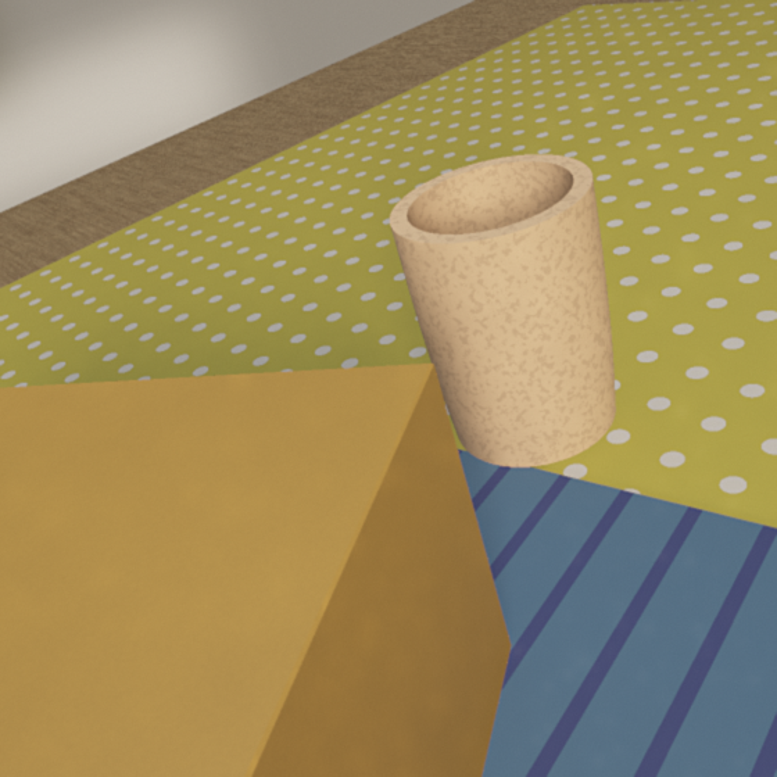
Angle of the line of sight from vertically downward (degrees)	58°
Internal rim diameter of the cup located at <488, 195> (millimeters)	44 mm
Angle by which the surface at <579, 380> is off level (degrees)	87°
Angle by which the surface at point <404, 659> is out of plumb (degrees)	0°
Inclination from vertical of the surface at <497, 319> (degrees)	1°
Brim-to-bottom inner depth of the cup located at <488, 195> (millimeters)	70 mm
